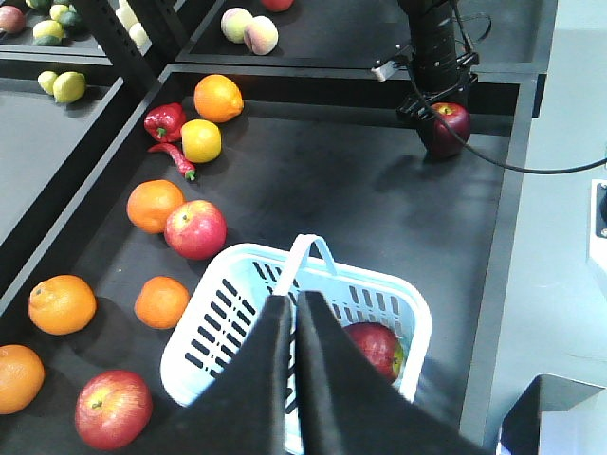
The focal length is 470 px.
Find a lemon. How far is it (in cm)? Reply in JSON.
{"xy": [200, 139], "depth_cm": 86.4}
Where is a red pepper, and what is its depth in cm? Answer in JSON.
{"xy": [165, 121], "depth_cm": 93.9}
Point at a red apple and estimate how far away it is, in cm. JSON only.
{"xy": [194, 229], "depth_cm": 72.3}
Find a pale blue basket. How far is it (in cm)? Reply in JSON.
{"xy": [229, 313], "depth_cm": 60.8}
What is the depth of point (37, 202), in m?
0.895
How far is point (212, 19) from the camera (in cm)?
112.0
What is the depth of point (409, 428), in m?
0.062
